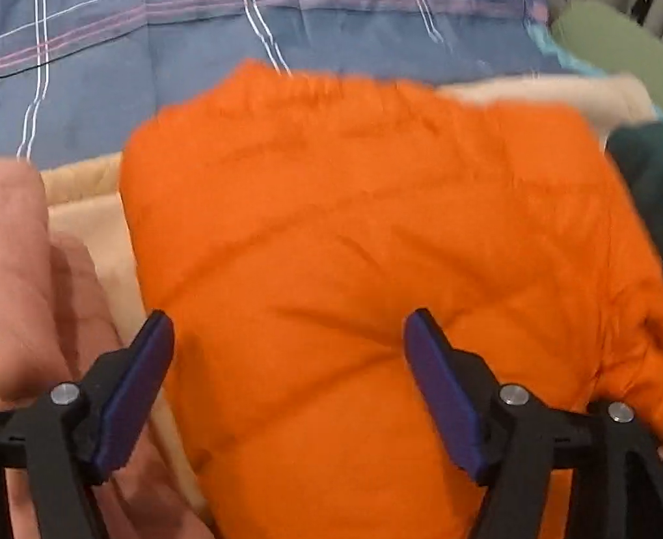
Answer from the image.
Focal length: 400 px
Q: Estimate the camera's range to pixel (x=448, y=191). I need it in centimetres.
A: That's 15.3 cm.
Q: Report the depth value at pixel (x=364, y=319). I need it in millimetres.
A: 122 mm or so.
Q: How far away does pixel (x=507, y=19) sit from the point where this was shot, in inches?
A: Looks like 24.9 in.
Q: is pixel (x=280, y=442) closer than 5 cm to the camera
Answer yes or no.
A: no
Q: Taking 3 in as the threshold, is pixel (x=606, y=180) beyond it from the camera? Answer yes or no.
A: yes
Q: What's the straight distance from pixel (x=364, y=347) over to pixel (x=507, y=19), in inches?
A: They're about 31.6 in apart.
